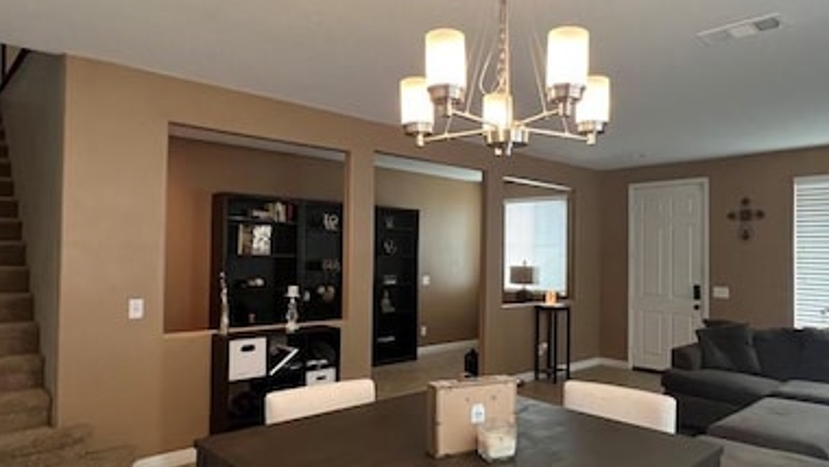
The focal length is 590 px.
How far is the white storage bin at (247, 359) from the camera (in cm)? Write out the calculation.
Endpoints: (247, 337), (247, 380)
Actual size ≈ 30.8 cm
Size in the image = 380 − 337 = 43 px
Depth = focal length × actual size ÷ size in the image = 590 × 30.8 ÷ 43 = 422.6 cm
